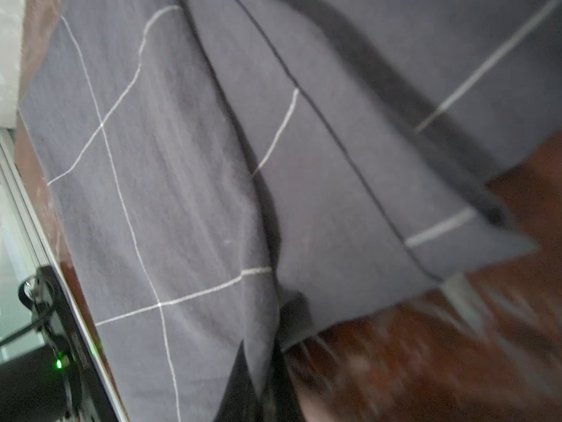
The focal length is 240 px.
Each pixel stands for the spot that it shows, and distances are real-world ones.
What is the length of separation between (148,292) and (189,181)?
6.6cm

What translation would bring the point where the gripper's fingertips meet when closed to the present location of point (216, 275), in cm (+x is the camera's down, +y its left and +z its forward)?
(-2.7, 1.7, -0.3)

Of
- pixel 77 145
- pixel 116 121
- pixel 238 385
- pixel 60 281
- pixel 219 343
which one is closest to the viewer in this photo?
pixel 238 385

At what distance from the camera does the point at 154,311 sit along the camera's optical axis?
4.51 inches

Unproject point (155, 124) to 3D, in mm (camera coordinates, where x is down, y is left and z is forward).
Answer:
(-35, 55, 98)

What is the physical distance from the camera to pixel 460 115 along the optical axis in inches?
2.26

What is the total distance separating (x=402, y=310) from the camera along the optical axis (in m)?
0.075

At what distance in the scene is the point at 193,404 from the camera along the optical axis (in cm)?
10.5

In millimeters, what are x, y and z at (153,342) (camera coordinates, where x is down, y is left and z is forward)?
(64, 67, 117)

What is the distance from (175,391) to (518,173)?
5.86 inches

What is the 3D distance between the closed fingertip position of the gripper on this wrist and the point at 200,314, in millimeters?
28

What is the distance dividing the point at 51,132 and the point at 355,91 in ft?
0.706

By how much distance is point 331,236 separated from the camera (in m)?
0.069

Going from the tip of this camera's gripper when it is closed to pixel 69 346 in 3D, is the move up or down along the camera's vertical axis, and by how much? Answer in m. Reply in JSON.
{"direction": "down", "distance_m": 0.064}

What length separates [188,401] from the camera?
0.352 feet

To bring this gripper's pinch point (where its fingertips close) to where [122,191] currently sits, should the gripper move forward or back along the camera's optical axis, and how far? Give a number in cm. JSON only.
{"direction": "forward", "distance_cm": 2.4}

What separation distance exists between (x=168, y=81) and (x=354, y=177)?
0.246 ft

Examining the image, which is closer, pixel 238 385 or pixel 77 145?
pixel 238 385

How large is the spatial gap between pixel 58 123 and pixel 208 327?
0.570 ft

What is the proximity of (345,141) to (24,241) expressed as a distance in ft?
1.289

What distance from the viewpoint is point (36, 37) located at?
0.182 metres

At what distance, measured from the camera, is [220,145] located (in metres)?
0.081

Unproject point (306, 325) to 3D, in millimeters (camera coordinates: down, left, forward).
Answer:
(36, -8, 81)

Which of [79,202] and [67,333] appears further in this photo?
[67,333]

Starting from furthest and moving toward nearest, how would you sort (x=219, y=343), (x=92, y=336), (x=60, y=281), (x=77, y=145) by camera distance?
(x=60, y=281) → (x=92, y=336) → (x=77, y=145) → (x=219, y=343)

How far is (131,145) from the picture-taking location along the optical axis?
109mm

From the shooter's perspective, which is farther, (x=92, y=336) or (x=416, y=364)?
(x=92, y=336)
